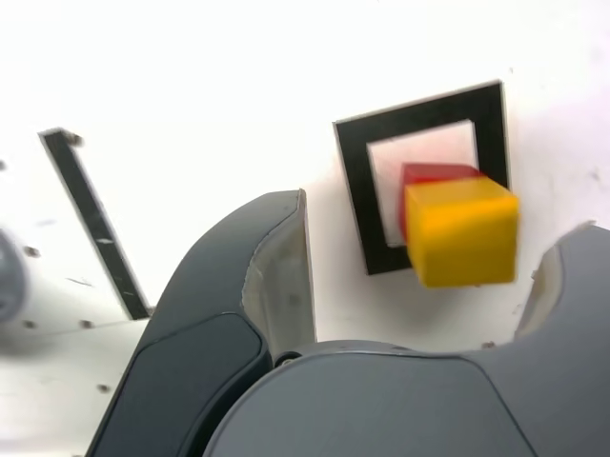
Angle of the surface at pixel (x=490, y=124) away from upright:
90°
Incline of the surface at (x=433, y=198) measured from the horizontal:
89°
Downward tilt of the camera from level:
69°
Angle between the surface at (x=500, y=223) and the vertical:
86°
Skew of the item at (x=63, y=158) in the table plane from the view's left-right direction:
74°
